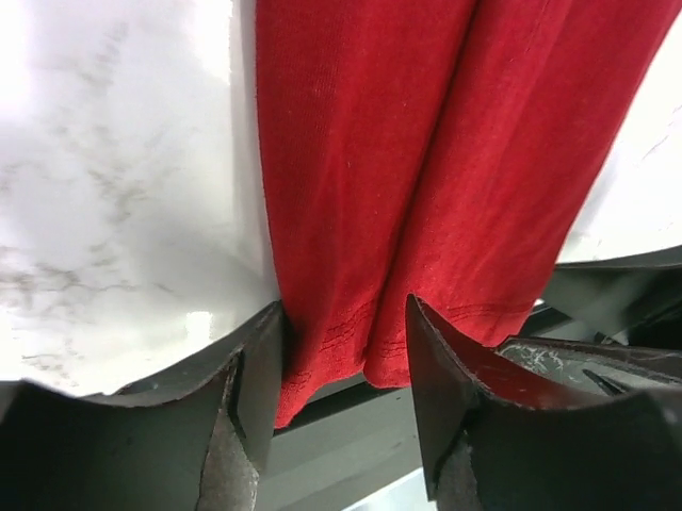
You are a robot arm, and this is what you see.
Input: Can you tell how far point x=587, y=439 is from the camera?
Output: About 4.2cm.
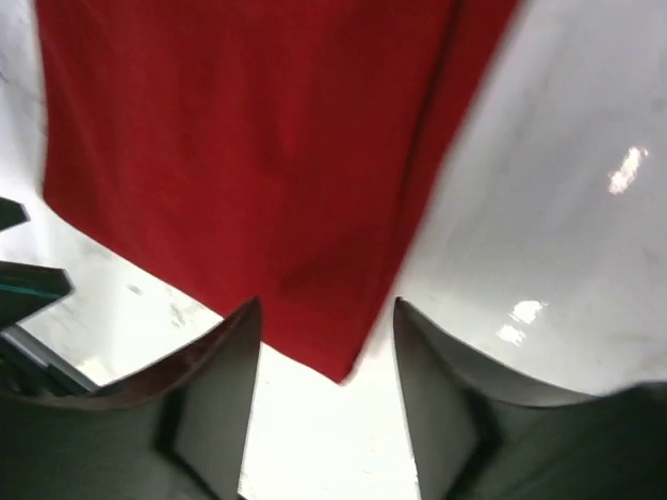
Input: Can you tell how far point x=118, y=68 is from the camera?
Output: About 17.9cm.
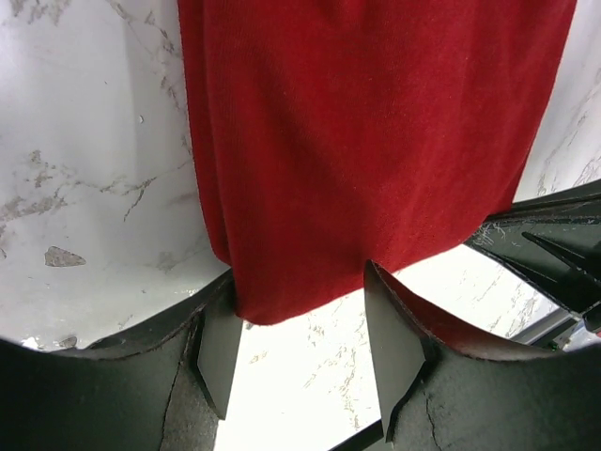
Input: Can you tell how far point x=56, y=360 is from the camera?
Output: About 4.1cm.
